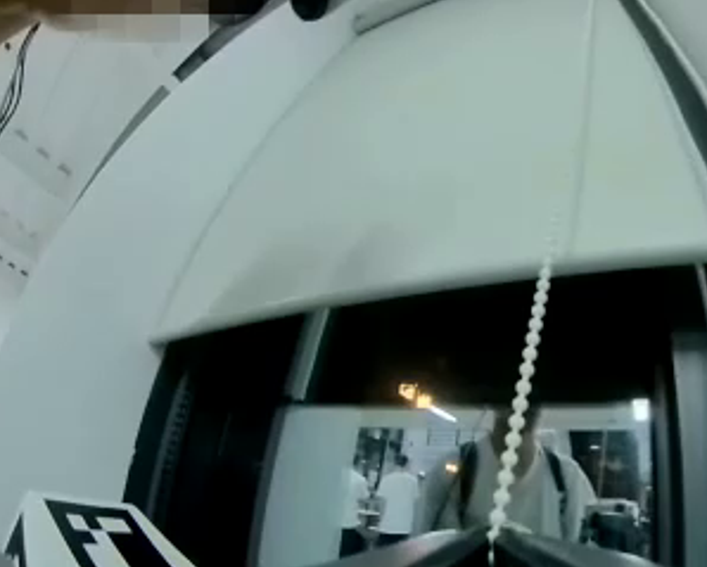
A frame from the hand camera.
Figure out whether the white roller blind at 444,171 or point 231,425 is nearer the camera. The white roller blind at 444,171, it seems.
